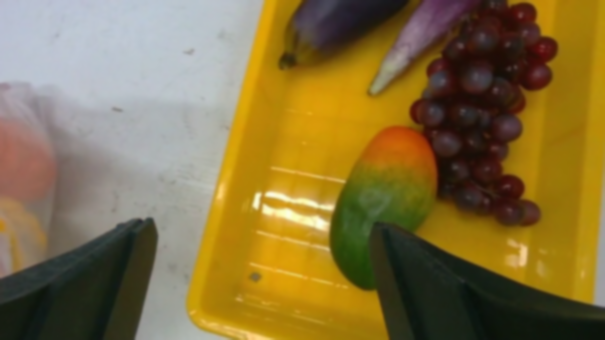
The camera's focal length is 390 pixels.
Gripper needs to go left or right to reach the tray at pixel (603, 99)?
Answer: Right
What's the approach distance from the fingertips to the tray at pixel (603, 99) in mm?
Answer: 118 mm
